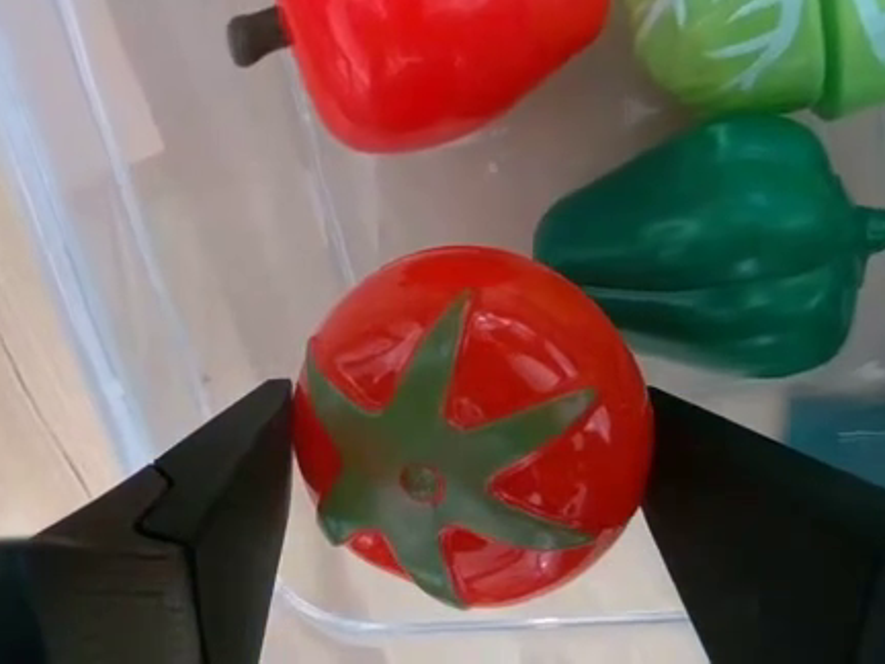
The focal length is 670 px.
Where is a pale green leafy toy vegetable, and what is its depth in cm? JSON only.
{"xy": [799, 17], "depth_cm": 9.5}
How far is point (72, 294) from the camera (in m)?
0.190
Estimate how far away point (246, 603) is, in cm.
7.9
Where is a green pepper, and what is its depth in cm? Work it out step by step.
Pixel: (718, 242)
Edge pixels: (634, 160), (843, 343)
Apparent size = √((843 − 634)² + (343 − 160)²) = 278 px
Real size ≈ 4.6 cm
Distance from the camera = focal length × real size ÷ apparent size = 670 × 4.6 ÷ 278 = 11.1 cm
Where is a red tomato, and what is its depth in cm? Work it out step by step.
Pixel: (472, 410)
Edge pixels: (314, 338), (634, 508)
Apparent size = √((634 − 314)² + (508 − 338)²) = 362 px
Real size ≈ 4.9 cm
Distance from the camera = focal length × real size ÷ apparent size = 670 × 4.9 ÷ 362 = 9.1 cm
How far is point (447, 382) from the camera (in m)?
0.084
